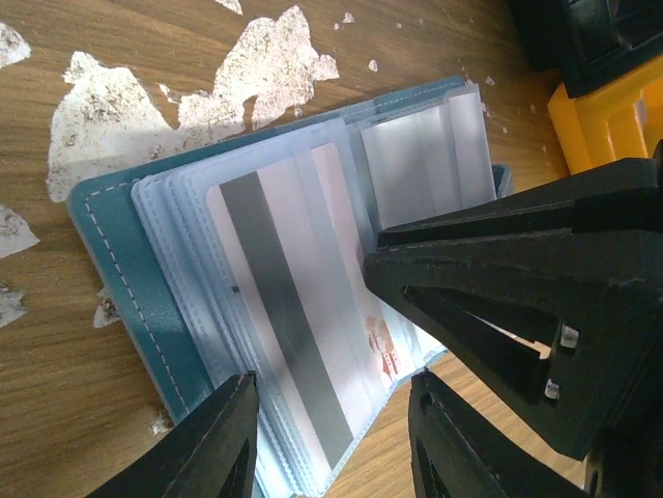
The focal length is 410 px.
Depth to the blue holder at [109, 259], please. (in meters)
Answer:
0.088 meters.
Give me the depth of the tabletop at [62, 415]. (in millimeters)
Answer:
The tabletop at [62, 415] sits about 88 millimeters away.
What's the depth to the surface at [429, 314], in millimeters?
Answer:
Its depth is about 126 millimeters.
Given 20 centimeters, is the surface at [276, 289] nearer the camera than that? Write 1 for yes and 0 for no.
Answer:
1
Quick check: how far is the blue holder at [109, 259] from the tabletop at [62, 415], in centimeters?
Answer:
Roughly 3.6 centimeters in a straight line.
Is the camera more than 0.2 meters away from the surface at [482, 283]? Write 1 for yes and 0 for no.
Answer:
0
